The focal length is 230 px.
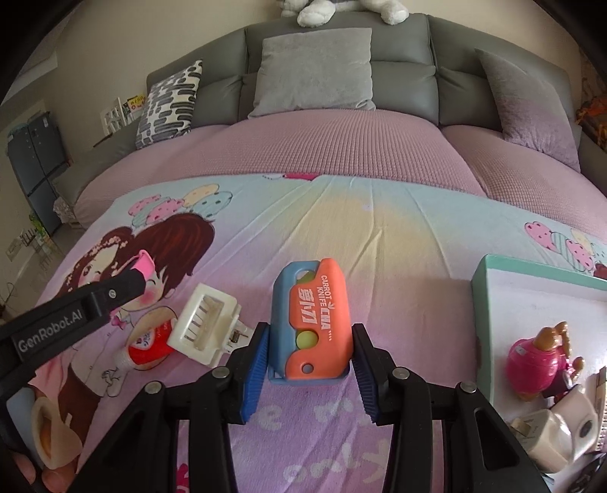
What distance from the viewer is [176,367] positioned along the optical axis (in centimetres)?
14.4

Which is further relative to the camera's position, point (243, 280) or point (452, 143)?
point (452, 143)

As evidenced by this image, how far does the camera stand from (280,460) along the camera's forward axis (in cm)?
10.0

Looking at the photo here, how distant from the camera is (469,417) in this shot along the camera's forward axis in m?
0.048

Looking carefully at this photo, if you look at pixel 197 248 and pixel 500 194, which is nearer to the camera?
pixel 197 248

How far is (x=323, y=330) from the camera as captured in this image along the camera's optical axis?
0.347ft

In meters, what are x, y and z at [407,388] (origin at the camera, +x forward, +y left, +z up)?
(0.065, -0.033, -0.040)

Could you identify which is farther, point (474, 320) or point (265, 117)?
point (265, 117)

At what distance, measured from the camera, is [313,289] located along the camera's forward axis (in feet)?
0.393

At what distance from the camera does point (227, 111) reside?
79.1cm

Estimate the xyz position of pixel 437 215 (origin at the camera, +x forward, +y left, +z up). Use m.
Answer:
(0.211, -0.135, 0.054)

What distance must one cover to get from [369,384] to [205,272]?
17.0cm

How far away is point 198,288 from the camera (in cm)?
15.1

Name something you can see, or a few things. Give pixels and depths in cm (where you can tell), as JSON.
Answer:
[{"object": "watch", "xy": [143, 268], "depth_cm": 14.0}, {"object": "pink toy", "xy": [535, 360]}, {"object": "patterned pillow", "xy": [171, 102], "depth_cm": 67.3}, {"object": "teal box", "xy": [480, 303], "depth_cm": 12.7}, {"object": "cream hair clip", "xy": [205, 324], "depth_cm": 14.3}]

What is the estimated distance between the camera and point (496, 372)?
0.342ft

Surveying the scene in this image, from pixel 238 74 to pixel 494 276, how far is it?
113.4 centimetres

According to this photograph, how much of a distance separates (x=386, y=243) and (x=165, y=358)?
20.8 cm

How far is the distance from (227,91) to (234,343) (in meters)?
1.051
